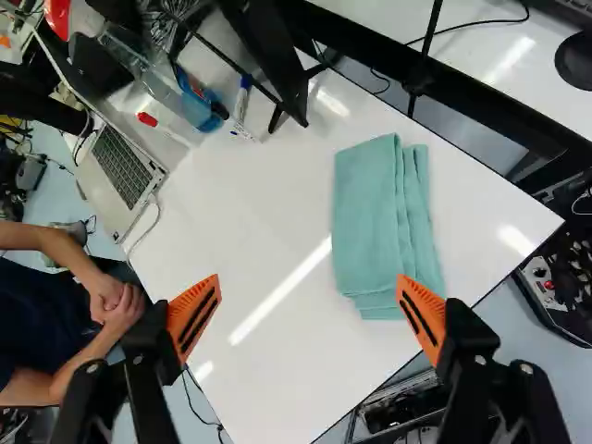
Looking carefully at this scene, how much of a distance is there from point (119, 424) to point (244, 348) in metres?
2.125

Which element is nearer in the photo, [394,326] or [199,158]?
[394,326]

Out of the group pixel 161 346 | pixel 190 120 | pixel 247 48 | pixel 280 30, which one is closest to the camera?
pixel 161 346

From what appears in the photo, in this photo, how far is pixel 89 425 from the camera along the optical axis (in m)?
0.081

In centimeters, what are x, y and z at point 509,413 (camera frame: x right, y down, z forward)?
(9.2, 8.3, 9.6)

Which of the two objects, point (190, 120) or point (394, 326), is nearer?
point (394, 326)

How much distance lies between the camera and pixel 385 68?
373mm

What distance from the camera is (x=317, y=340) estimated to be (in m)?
0.351

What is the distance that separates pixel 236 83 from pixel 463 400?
579 mm

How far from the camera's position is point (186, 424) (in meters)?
1.374

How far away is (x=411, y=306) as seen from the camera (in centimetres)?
15.5

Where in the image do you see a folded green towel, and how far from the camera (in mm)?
(378,217), 310 mm

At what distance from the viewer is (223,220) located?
44.5 centimetres

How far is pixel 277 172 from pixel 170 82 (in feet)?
0.753

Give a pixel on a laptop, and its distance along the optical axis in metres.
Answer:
[115,180], 0.562 metres

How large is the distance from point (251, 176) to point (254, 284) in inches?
8.13

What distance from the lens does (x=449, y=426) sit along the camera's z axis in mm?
79

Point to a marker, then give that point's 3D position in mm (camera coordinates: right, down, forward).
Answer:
(241, 103), at (-128, -258, 449)

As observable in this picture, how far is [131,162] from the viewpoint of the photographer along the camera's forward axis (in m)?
0.545

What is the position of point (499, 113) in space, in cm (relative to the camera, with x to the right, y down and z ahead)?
(27.8, -16.8, 31.2)
